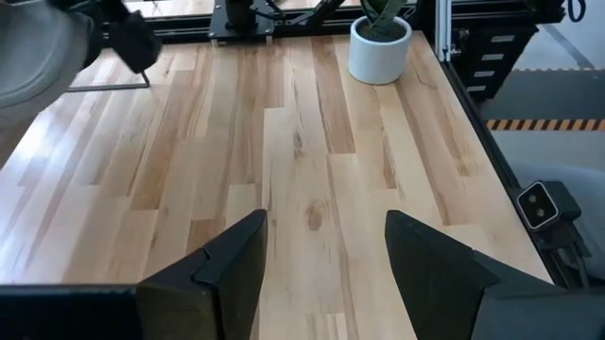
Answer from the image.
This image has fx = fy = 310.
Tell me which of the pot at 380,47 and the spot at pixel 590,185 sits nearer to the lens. pot at 380,47
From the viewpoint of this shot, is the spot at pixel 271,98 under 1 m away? yes
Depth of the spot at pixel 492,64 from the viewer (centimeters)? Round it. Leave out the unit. 68
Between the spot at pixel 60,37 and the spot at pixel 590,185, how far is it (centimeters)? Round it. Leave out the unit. 84
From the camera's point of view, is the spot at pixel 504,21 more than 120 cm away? no
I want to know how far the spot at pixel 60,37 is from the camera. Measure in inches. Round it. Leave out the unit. 11
